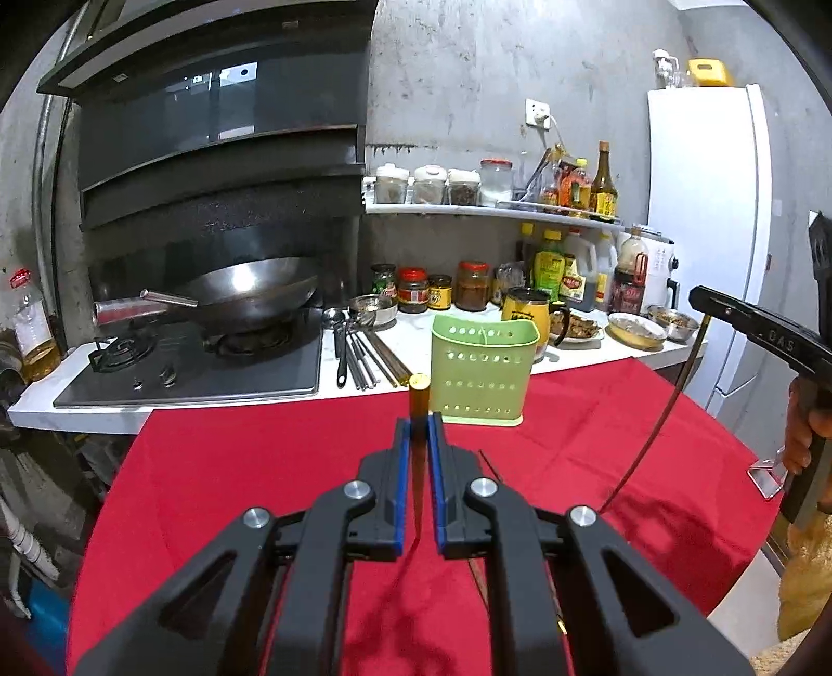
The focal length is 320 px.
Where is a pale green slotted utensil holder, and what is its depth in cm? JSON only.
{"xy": [481, 362], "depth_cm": 40.1}
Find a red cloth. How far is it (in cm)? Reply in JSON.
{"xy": [195, 468], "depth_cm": 32.7}
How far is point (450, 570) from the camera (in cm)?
24.6
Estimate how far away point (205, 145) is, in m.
0.541
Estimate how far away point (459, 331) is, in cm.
47.2
